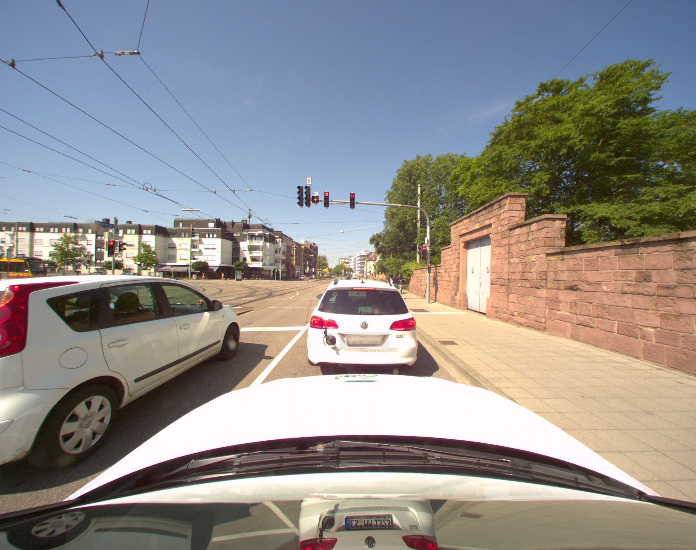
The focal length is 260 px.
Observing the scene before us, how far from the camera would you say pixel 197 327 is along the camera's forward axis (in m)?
3.85

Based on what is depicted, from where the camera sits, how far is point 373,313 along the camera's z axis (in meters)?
3.74

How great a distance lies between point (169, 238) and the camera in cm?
6599

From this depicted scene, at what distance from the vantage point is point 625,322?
4.44 m

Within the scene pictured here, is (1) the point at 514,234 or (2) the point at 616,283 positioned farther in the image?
(1) the point at 514,234

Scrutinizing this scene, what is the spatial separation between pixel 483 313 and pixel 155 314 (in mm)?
10200

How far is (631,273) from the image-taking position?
436 centimetres

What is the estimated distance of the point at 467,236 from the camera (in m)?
10.9

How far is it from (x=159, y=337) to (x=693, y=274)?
697 centimetres

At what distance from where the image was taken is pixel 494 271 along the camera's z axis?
860cm

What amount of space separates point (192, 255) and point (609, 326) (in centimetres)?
7507

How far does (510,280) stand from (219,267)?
6847 centimetres

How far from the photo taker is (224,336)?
15.1ft

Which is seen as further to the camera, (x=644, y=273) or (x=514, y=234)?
(x=514, y=234)

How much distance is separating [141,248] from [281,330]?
6156 cm

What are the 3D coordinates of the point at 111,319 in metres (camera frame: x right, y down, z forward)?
(-2.76, 0.52, 3.15)

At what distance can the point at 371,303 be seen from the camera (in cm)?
390

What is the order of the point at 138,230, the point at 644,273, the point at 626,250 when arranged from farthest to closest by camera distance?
the point at 138,230 > the point at 626,250 > the point at 644,273

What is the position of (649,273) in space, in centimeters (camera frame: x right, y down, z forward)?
(475, -3, 407)

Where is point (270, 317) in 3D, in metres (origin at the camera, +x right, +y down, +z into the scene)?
(-2.76, 1.50, 9.44)

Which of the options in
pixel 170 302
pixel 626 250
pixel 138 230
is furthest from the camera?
pixel 138 230

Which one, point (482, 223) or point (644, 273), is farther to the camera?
point (482, 223)

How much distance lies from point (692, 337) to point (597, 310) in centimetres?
147
